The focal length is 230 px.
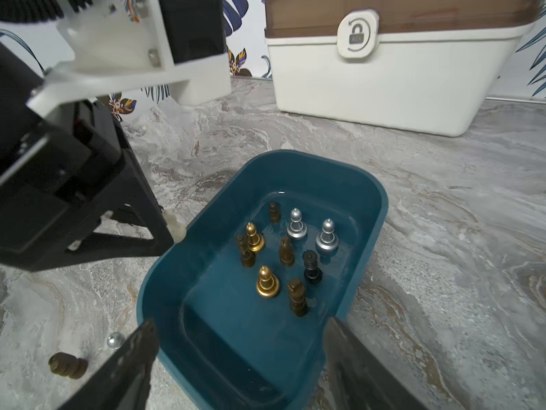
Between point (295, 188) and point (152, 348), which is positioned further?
point (295, 188)

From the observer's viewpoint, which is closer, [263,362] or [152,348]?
[152,348]

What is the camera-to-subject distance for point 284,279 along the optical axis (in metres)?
0.26

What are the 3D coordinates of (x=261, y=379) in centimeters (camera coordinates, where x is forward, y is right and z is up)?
(20.3, -1.1, -14.2)

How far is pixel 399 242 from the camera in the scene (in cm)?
27.8

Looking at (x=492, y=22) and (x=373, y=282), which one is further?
(x=492, y=22)

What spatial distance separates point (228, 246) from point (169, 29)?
232 mm

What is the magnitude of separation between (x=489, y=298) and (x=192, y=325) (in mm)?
280

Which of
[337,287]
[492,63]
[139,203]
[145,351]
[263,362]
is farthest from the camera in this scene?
[492,63]

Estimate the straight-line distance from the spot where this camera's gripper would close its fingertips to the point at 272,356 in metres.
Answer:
0.14

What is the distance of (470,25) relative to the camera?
28.4 cm

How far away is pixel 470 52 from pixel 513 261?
22.0 centimetres

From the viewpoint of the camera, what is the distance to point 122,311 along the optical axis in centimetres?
25.1

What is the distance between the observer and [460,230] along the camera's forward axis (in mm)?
281

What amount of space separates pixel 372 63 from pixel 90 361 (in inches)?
19.46

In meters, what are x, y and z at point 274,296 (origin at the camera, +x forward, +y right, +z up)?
(0.247, -0.001, -0.090)

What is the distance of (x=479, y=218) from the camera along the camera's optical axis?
0.944 ft

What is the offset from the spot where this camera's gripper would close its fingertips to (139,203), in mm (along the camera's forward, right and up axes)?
(31, -67, 49)

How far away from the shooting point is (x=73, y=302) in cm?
26.2

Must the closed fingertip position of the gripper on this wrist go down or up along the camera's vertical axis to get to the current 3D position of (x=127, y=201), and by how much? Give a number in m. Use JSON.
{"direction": "up", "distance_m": 0.051}

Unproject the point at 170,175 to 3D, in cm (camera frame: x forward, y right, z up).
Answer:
(40.4, -19.2, 5.1)

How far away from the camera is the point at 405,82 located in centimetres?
34.5

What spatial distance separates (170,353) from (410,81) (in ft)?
1.36

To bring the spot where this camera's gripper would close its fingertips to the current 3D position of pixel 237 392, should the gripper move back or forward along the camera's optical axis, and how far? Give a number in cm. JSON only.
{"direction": "forward", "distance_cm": 10.2}

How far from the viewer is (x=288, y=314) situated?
0.772 feet

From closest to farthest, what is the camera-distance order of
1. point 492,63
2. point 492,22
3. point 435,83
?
point 492,22
point 492,63
point 435,83

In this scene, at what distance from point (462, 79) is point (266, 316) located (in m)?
0.36
